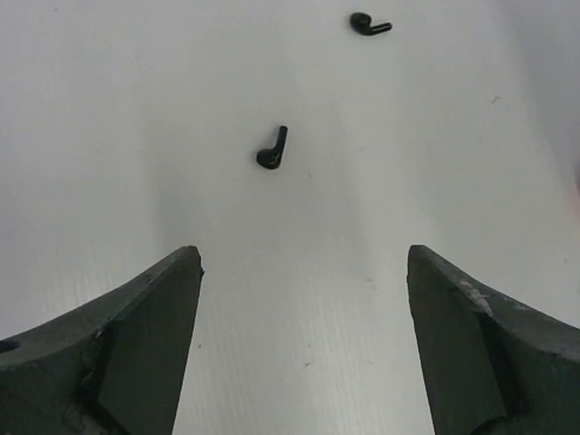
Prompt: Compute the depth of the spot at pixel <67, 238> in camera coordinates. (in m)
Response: Around 0.27 m.

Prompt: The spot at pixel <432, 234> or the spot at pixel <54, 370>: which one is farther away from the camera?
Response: I'd go with the spot at pixel <432, 234>.

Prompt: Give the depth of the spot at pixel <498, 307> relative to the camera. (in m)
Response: It's 0.09 m away.

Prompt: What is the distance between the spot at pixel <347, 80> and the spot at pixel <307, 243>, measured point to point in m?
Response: ~0.12 m

